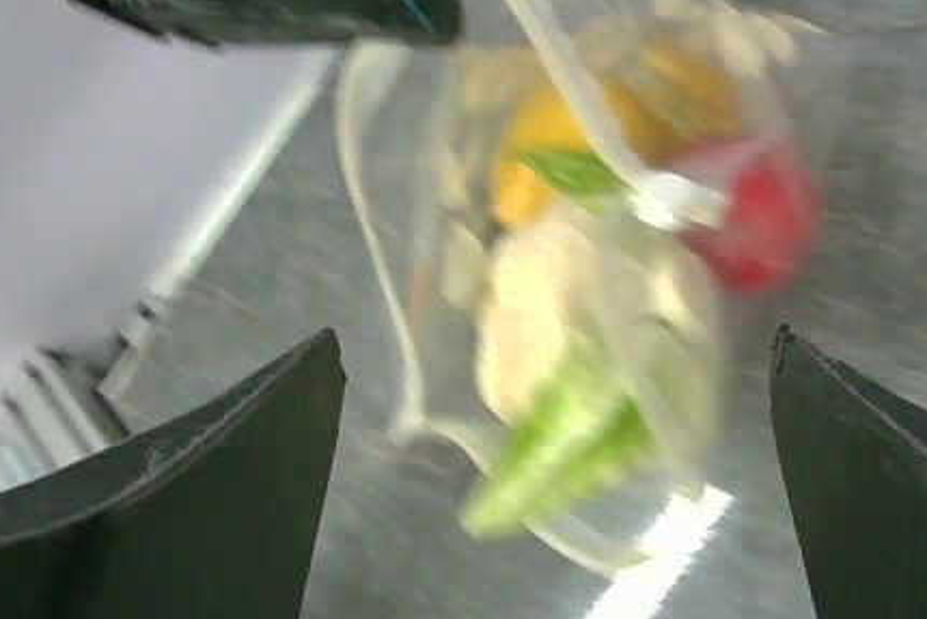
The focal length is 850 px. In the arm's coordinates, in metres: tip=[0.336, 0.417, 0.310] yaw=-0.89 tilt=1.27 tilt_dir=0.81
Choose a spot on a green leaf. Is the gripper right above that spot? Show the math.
Green leaf: pixel (576, 173)
Going straight down, the gripper lands at: (810, 491)
Offset right in the picture ≈ -0.032 m
Offset up in the picture ≈ 0.081 m
Picture right, in the arm's axes = (cos(yaw), sin(yaw)) = (cos(-0.89), sin(-0.89)) = (0.629, -0.777)
Picture up, in the arm's axes = (-sin(yaw), cos(yaw)) = (0.777, 0.629)
Move = offset right · picture right + offset up · picture up = -0.032 · (0.629, -0.777) + 0.081 · (0.777, 0.629) = (0.043, 0.076) m
Target = tip + move = (0.336, 0.417) + (0.043, 0.076) = (0.379, 0.493) m
Length of the move = √(0.043² + 0.076²) = 0.087 m
Lined up (within 0.02 m)? 0.087 ≥ 0.02, so no
